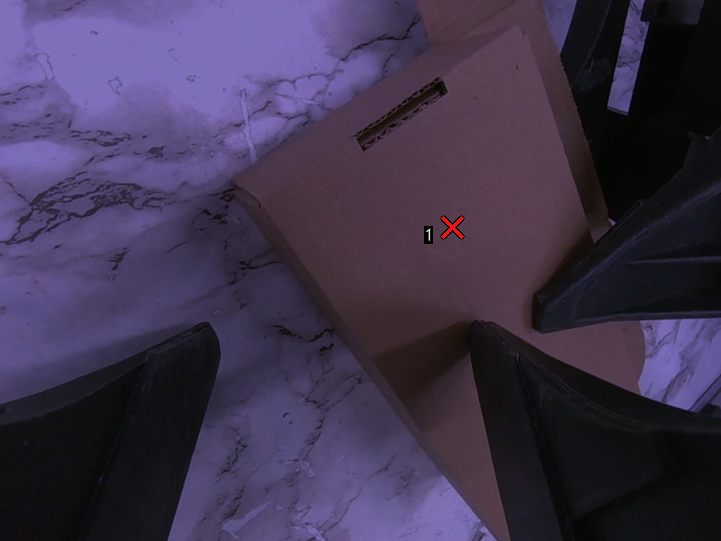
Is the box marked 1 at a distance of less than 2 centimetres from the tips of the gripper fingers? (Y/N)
N
